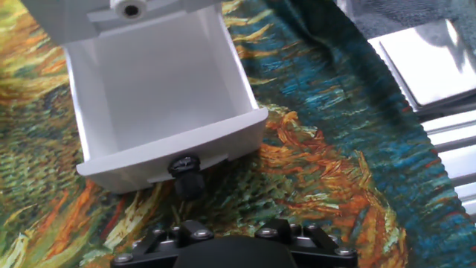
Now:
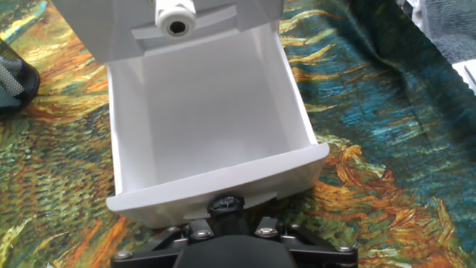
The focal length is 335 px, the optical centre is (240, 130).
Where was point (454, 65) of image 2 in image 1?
[369, 39]
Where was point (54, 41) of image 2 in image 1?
[0, 24]
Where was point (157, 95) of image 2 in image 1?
[112, 74]
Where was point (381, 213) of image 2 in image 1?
[313, 165]
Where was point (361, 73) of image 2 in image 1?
[296, 49]
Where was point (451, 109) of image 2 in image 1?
[368, 77]
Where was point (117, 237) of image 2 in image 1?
[85, 204]
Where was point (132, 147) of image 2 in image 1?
[94, 121]
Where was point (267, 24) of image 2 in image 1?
[211, 5]
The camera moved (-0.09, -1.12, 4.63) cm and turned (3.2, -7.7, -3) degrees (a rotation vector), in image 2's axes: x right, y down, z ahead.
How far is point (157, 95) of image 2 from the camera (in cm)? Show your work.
Same point in image 1: (112, 74)
Lens distortion: small
Corrected for the turn = (112, 74) rotated by (-3.2, 7.7, 3) degrees = (165, 90)
Shift in x = 165 − 157 = 8 px, too small to triangulate
Depth by eye ≈ 38.7 cm
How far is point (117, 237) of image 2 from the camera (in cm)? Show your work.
Same point in image 1: (85, 204)
Lens distortion: small
Corrected for the turn = (85, 204) rotated by (-3.2, 7.7, 3) degrees = (131, 213)
Shift in y = 213 − 237 = -24 px
Pixels from centre = 213 − 130 = 83 px
Depth = (focal length × move down − pixels from centre × move ahead) ÷ shift = (335 × (-1.12) − 83 × 4.63) ÷ (-24) = (-375.2 − 384.29) ÷ (-24) = -759.49 ÷ (-24) = 31.6 cm
